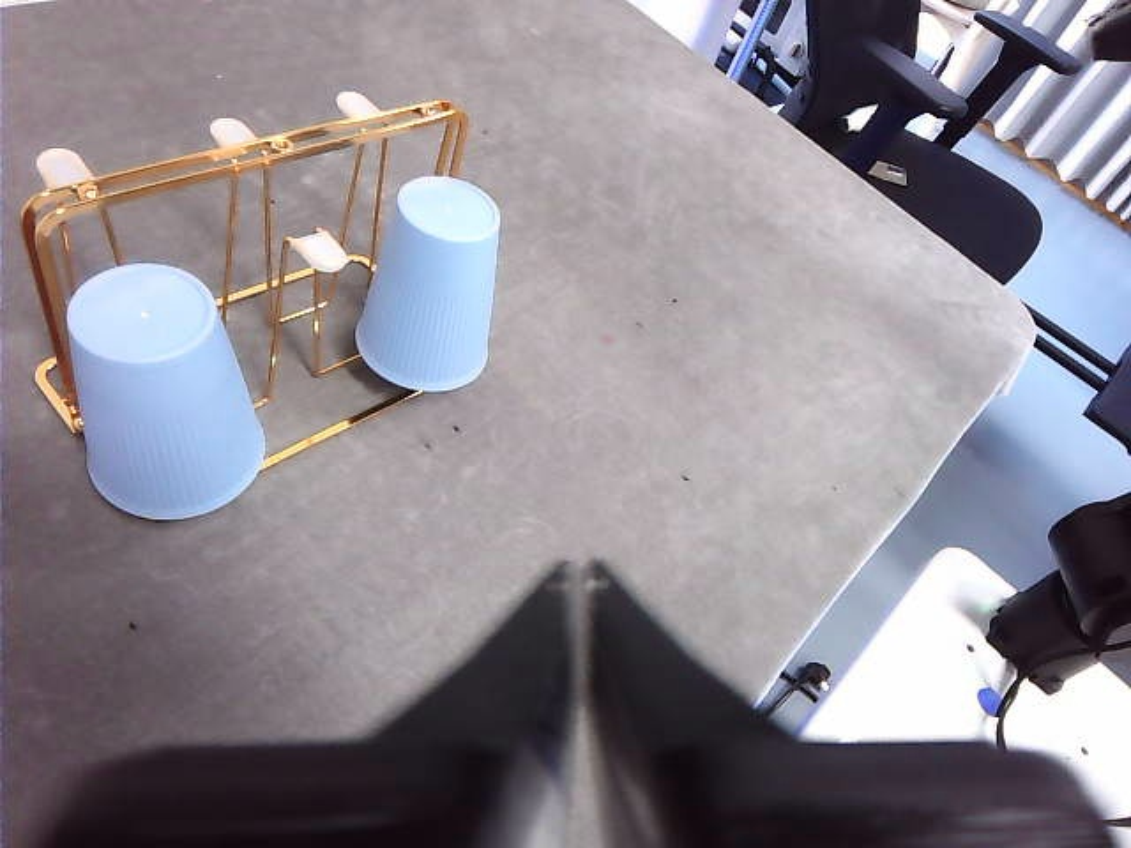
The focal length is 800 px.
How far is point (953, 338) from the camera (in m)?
0.779
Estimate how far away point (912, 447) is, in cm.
66.3
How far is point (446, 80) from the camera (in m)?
0.790
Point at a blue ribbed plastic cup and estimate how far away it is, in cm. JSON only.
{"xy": [170, 424], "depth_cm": 35.4}
